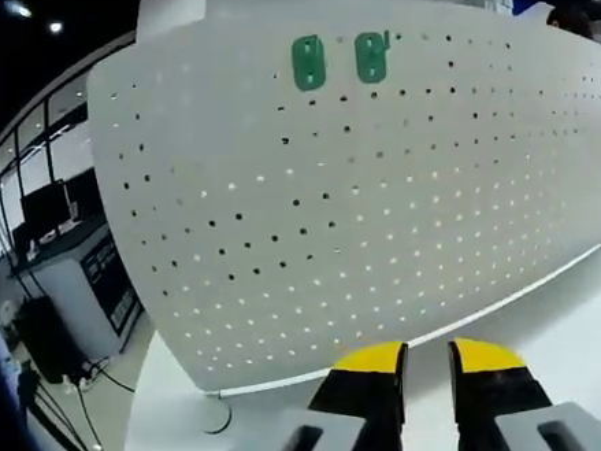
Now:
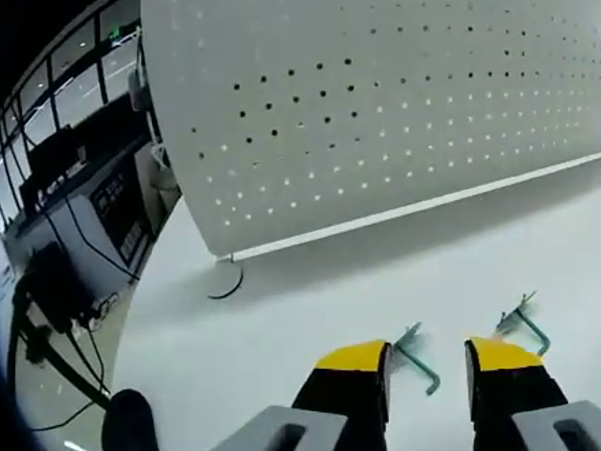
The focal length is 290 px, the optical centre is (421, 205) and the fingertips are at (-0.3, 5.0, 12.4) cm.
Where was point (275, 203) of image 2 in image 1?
[253, 356]
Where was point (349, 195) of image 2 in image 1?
[324, 347]
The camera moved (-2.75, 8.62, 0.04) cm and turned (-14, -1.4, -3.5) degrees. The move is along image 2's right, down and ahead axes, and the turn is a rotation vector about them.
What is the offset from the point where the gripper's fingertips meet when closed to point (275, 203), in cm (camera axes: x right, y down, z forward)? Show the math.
In image 1: (253, 356)
Lens distortion: too large to triangulate
Depth: about 26.7 cm
Right of the camera: about -14.8 cm
Down from the camera: about -0.2 cm
From the fingertips = (right, down, depth) - fingertips = (-14.8, -0.2, 26.7) - (-0.3, 5.0, 12.4) = (-14.5, -5.2, 14.3) cm
Between the fingers? no
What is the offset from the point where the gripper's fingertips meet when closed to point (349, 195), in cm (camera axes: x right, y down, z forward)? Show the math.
In image 1: (324, 347)
Lens distortion: too large to triangulate
Depth: about 30.0 cm
Right of the camera: about -7.6 cm
Down from the camera: about -1.1 cm
From the fingertips = (right, down, depth) - fingertips = (-7.6, -1.1, 30.0) - (-0.3, 5.0, 12.4) = (-7.3, -6.1, 17.6) cm
Between the fingers? no
